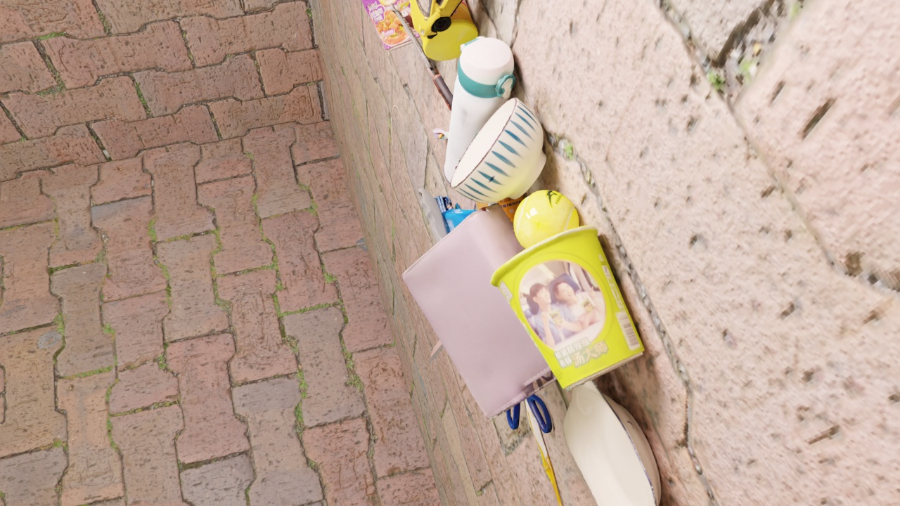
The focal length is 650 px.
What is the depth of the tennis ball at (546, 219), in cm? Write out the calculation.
Edges: (513, 229), (573, 204)
True size across the line of sight ≈ 6.5 cm
Size in the image = sqrt((573 - 513)^2 + (229 - 204)^2) = 65 px
Depth = focal length * true size / size in the image = 650 * 6.5 / 65 = 65.0 cm
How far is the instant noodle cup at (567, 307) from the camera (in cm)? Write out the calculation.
Edges: (538, 243), (599, 376)
True size across the line of sight ≈ 13.4 cm
Size in the image = sqrt((599 - 538)^2 + (376 - 243)^2) = 146 px
Depth = focal length * true size / size in the image = 650 * 13.4 / 146 = 59.7 cm
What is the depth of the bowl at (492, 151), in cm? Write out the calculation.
Edges: (530, 110), (468, 198)
True size across the line of sight ≈ 11.5 cm
Size in the image = sqrt((530 - 468)^2 + (198 - 110)^2) = 108 px
Depth = focal length * true size / size in the image = 650 * 11.5 / 108 = 69.2 cm
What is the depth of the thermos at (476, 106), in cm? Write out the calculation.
Edges: (476, 37), (451, 180)
True size across the line of sight ≈ 17.7 cm
Size in the image = sqrt((476 - 451)^2 + (180 - 37)^2) = 145 px
Depth = focal length * true size / size in the image = 650 * 17.7 / 145 = 79.3 cm
